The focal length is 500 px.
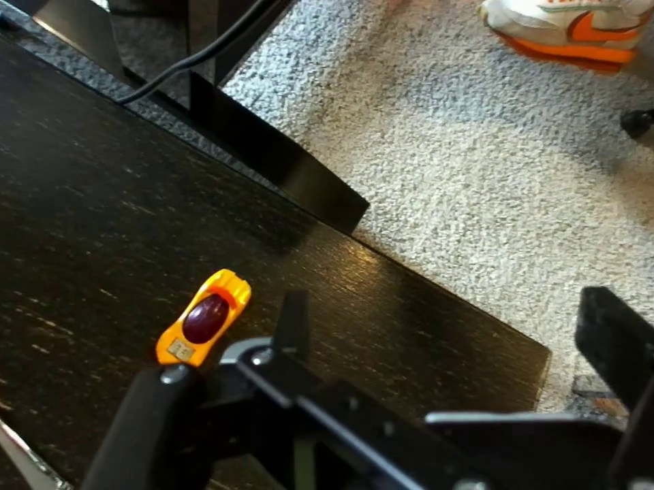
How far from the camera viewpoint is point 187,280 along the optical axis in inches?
13.81

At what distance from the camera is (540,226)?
3.030 feet

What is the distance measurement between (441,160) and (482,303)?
0.269 meters

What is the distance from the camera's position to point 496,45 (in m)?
1.016

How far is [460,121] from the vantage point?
0.943m

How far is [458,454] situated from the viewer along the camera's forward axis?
75 mm

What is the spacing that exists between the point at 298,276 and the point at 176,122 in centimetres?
46.4

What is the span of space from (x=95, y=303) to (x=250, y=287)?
0.099 meters

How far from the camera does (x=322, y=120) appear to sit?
2.887ft

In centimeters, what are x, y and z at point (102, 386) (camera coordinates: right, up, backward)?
(-14.1, -8.9, -32.3)

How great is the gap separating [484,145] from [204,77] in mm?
532

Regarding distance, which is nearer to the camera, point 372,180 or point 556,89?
point 372,180

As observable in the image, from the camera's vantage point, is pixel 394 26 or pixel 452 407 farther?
pixel 394 26

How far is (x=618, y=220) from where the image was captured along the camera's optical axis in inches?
38.15

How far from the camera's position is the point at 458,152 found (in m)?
0.923

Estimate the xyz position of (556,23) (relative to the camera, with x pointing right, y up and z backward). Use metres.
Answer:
(0.362, 0.350, -0.774)

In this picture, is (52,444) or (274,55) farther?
(274,55)
